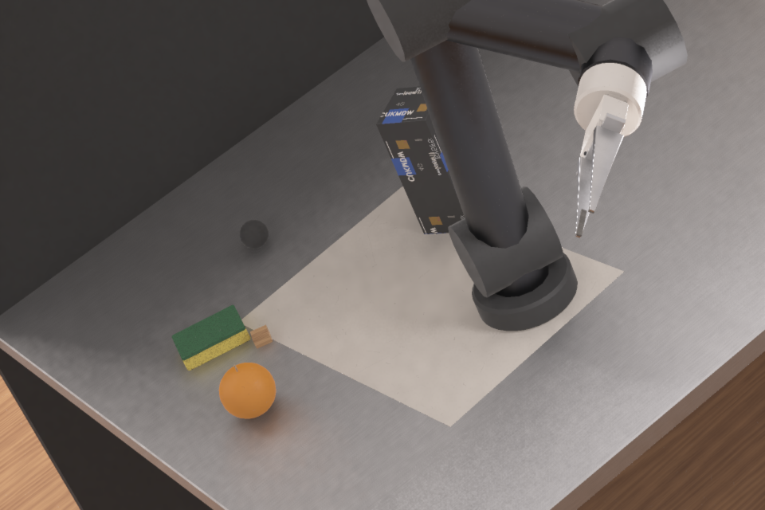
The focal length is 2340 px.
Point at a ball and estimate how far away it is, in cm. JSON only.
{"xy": [253, 233], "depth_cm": 316.0}
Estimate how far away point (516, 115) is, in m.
3.22
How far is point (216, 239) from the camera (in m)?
3.24
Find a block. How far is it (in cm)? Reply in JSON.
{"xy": [261, 336], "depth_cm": 299.4}
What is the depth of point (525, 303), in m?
2.82
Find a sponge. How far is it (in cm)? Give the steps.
Pixel: (210, 337)
Edge pixels: (179, 353), (242, 322)
Size in the image = √((242 - 179)² + (353 - 322)²) = 70 px
Physical size ≈ 9.0 cm
Depth = focal length × physical size / size in the image = 2340 × 9.0 / 70 = 300.9 cm
